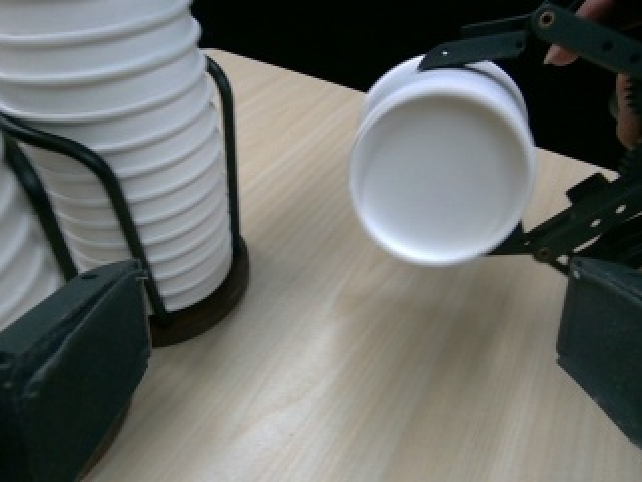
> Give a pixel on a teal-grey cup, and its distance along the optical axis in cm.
I can't answer that: there isn't a teal-grey cup in the photo.
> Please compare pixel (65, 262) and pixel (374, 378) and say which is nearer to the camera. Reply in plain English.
Should be pixel (65, 262).
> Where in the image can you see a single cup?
(444, 171)
